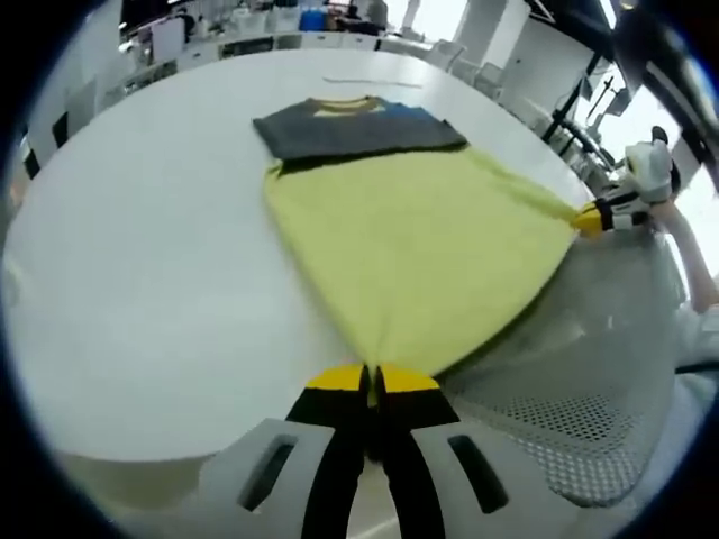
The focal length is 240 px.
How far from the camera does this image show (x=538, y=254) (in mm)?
212

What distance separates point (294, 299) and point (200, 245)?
0.349 feet

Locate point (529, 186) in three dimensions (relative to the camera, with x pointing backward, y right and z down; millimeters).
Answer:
(-281, 238, -114)

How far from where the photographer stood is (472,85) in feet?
8.714

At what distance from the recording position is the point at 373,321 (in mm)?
152

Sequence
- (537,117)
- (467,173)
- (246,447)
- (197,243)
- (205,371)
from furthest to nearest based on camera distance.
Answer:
(537,117) > (467,173) > (197,243) > (205,371) > (246,447)

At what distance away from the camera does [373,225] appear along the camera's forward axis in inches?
7.97

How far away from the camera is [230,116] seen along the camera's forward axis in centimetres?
30.0

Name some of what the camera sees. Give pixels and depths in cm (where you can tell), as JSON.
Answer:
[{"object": "white table", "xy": [157, 259]}, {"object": "garment", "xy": [416, 253], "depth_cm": 19.3}]

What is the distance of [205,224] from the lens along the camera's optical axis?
7.43 inches

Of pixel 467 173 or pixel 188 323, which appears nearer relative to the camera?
pixel 188 323

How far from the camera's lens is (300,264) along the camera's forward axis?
186 millimetres

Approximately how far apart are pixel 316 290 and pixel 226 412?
11.6cm

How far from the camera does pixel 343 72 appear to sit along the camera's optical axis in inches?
20.00

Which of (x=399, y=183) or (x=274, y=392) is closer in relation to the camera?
(x=274, y=392)

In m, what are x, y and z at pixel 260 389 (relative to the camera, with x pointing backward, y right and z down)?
(-0.133, -0.074, 0.085)

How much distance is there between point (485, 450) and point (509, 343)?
152 millimetres

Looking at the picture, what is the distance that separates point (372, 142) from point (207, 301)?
0.273m
